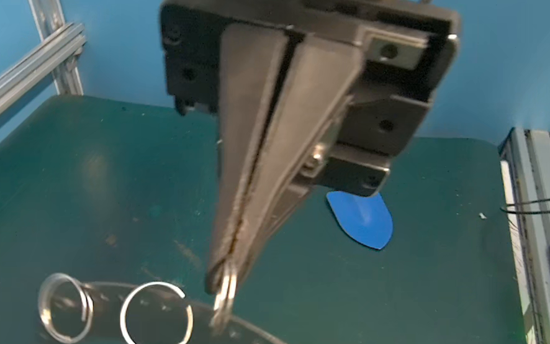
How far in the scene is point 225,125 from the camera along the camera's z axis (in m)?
0.139

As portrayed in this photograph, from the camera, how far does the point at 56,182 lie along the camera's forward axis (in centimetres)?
54.0

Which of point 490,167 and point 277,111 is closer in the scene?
point 277,111

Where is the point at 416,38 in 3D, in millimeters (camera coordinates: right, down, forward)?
(43, -37, 156)

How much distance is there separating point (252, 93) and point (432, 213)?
1.465ft

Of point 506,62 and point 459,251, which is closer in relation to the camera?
point 459,251

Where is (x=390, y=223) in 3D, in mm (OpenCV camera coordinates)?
(128, 60, 518)

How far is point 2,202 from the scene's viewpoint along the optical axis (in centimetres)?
50.4

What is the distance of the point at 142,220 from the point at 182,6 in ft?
1.265

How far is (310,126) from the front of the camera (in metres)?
0.137

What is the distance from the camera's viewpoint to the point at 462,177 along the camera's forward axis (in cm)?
59.6

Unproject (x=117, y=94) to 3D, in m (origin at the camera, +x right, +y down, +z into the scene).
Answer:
(-0.288, -0.130, 0.754)

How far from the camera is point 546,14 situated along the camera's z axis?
604mm

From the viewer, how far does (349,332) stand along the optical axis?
0.402 m

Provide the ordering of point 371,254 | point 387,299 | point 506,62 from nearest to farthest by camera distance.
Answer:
point 387,299 → point 371,254 → point 506,62

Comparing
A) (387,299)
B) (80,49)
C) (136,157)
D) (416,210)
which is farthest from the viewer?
(80,49)

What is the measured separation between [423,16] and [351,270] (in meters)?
0.339

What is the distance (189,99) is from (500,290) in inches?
15.95

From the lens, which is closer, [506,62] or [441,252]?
[441,252]

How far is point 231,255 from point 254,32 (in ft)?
0.227

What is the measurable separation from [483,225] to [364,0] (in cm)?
44.0

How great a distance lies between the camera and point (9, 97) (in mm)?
564

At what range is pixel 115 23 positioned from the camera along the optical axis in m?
0.686
